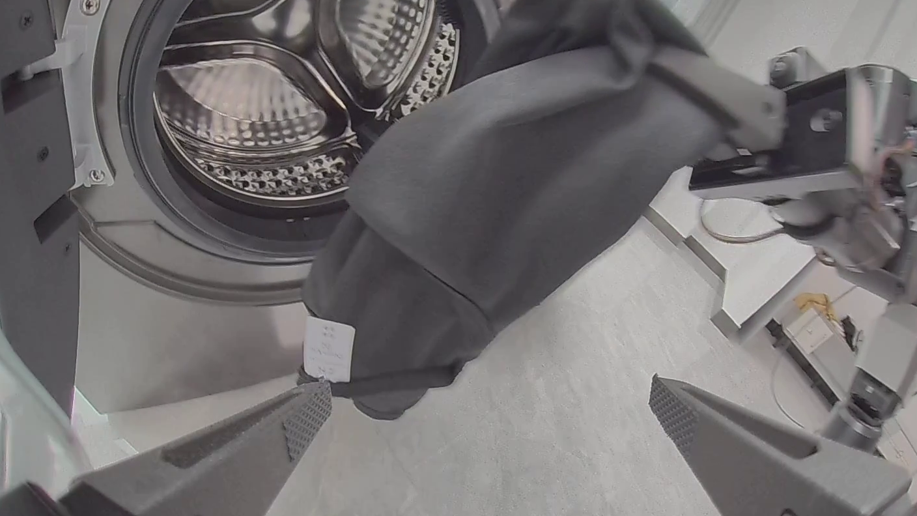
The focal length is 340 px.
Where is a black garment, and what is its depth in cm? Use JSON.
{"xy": [512, 180], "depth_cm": 12.1}
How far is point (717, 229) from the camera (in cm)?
211.2
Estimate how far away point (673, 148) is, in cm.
12.3
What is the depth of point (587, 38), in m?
0.120
